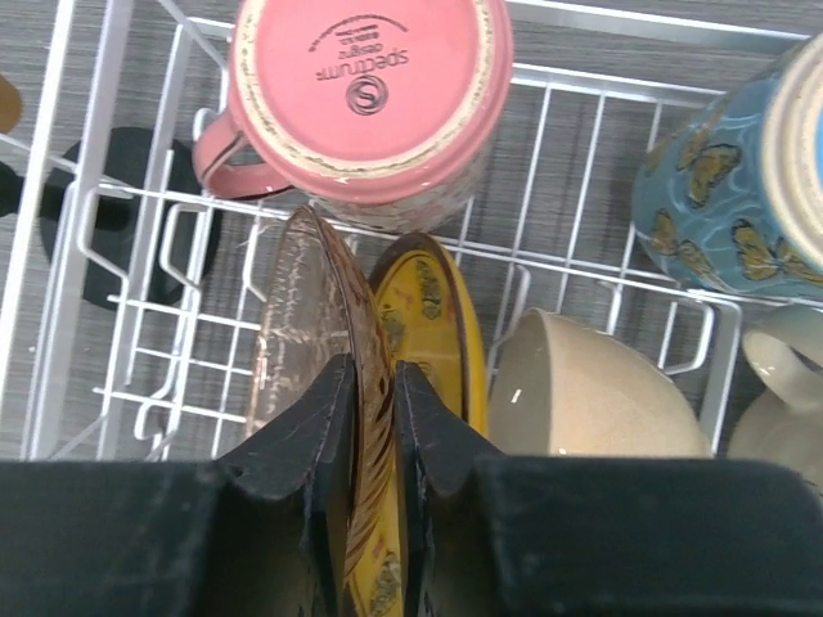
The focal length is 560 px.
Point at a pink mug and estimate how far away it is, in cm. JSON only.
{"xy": [370, 77], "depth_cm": 16.4}
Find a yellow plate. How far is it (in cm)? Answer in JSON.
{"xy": [416, 282], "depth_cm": 21.5}
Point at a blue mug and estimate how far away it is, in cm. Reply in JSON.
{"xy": [779, 196], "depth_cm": 15.6}
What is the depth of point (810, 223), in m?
0.153
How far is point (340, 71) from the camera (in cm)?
16.5
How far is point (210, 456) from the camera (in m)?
0.332
